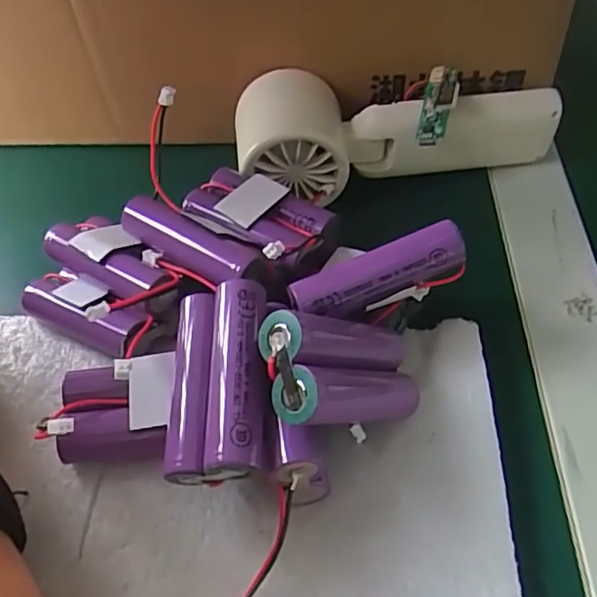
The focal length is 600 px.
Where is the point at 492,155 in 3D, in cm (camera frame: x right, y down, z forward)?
(10.4, -7.7, 32.5)

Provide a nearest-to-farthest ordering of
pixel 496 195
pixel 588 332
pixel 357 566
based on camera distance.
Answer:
pixel 357 566
pixel 588 332
pixel 496 195

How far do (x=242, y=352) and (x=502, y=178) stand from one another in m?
0.206

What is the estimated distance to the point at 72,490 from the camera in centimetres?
22.0

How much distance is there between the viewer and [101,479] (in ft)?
0.733

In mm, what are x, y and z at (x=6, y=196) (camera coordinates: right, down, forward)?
(-169, -59, 350)

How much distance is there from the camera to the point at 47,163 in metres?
0.369

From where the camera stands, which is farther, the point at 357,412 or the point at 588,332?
the point at 588,332

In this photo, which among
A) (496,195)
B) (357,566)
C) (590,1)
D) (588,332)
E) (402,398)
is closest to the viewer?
(357,566)

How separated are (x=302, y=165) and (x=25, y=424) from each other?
0.561 feet

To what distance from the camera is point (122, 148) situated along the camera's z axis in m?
0.368

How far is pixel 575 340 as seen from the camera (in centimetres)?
26.7

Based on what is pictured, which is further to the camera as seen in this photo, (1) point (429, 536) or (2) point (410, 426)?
(2) point (410, 426)

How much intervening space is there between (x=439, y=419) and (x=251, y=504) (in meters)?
0.076

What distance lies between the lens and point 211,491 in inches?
8.63

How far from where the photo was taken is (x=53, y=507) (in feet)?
0.710

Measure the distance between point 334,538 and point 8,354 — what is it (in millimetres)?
159

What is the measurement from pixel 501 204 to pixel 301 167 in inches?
4.32

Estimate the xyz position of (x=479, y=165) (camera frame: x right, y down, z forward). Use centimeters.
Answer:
(9.9, -7.3, 33.0)

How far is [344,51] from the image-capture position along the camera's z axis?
359mm

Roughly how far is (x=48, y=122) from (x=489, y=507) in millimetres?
315

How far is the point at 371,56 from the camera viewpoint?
365 mm

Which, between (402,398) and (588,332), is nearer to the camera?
(402,398)
